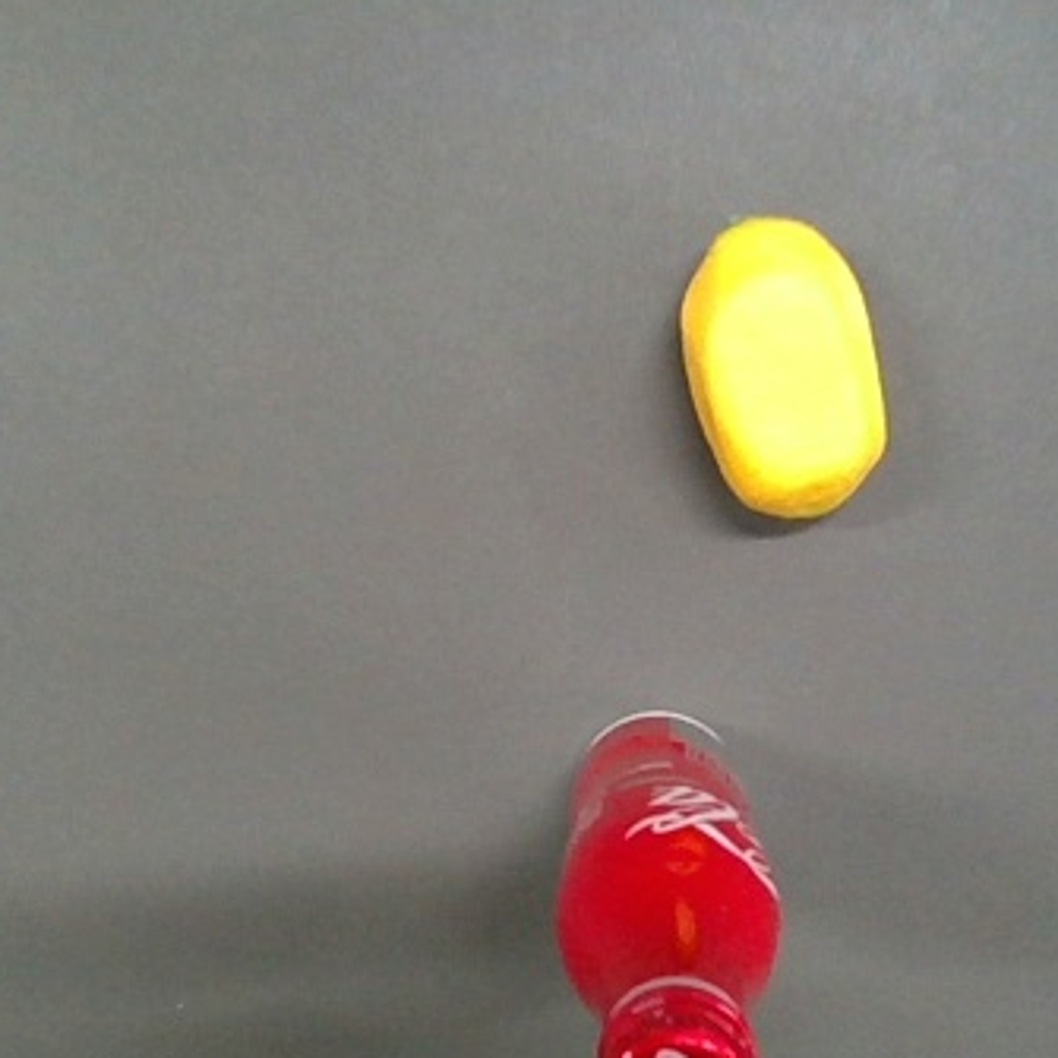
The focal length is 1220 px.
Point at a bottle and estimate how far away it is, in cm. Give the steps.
Location: (667, 892)
Endpoints: (560, 939), (775, 939)
Size in pixels = 775 − 560 = 215 px
Actual size ≈ 4.6 cm
Depth = focal length × actual size / size in pixels = 1220 × 4.6 / 215 = 26.1 cm
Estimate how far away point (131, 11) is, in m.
0.35
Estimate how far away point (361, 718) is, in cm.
38.6
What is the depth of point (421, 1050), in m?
0.41
